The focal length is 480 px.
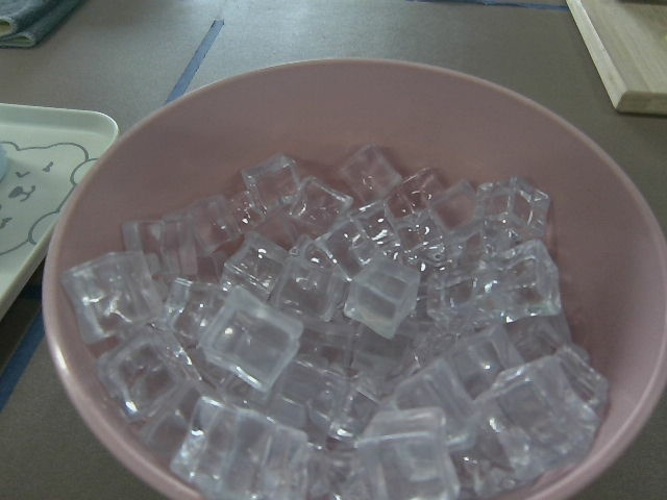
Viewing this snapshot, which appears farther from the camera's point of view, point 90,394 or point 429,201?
point 429,201

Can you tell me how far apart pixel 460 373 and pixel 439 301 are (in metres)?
0.037

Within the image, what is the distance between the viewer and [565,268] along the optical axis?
0.202 metres

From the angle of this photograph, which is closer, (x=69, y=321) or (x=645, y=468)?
(x=69, y=321)

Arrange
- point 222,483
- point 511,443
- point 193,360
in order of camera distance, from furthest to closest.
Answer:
point 193,360
point 511,443
point 222,483

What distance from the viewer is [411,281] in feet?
0.638

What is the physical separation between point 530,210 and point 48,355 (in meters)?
0.238

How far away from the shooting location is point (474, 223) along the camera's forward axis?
0.708ft

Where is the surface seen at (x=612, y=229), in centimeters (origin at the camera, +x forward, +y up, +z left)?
(17.9, 0.9, -10.3)

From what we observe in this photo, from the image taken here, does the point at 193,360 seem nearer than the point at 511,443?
No

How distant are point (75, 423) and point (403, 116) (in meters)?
0.209

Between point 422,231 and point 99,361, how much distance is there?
0.461ft

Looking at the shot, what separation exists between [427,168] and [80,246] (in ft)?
0.526

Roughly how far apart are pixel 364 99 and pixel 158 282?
130mm

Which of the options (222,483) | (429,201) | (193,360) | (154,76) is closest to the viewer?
(222,483)

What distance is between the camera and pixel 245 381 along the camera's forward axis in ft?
0.517

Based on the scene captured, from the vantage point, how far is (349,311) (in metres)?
0.192

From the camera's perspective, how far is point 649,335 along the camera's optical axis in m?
0.150

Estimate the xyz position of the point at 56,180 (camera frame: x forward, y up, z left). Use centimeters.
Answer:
(31.9, 4.8, 18.3)

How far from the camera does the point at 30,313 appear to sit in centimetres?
25.4

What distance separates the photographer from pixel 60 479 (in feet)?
0.660

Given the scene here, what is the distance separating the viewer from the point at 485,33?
0.450m

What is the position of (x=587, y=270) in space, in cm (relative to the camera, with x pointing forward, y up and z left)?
(19.1, -0.7, -10.0)
